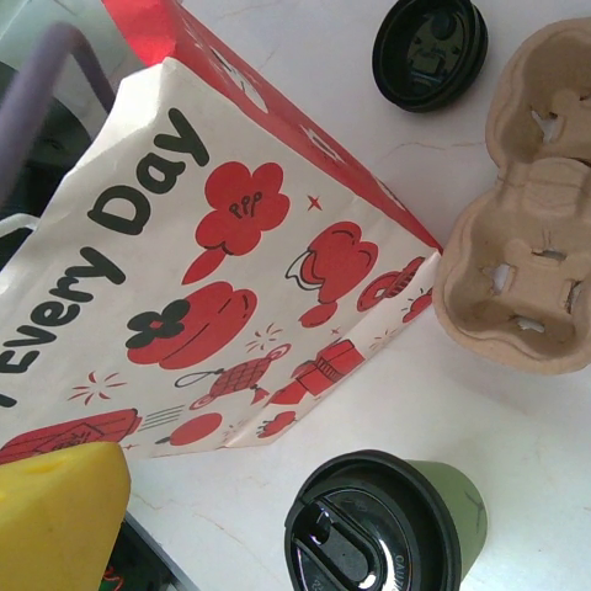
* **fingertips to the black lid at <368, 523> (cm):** 13.8
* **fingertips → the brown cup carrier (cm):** 25.4
